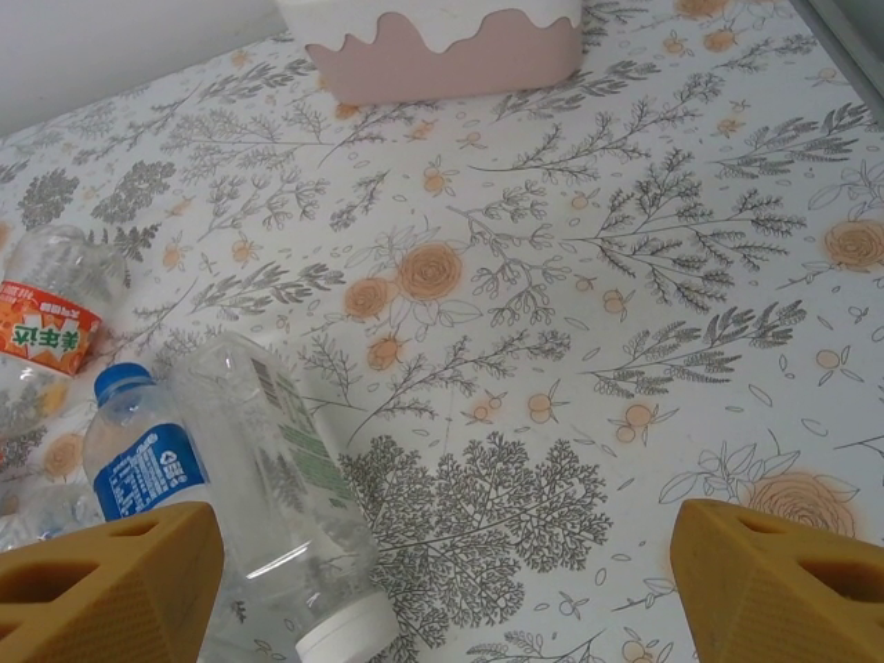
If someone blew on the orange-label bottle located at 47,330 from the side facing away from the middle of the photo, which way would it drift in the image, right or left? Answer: right
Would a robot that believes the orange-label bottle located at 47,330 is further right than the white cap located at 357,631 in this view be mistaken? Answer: yes
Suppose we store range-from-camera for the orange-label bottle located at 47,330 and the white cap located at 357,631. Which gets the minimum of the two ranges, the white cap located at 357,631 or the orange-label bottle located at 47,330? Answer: the white cap
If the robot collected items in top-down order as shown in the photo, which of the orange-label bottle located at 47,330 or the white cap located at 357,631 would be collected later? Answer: the white cap
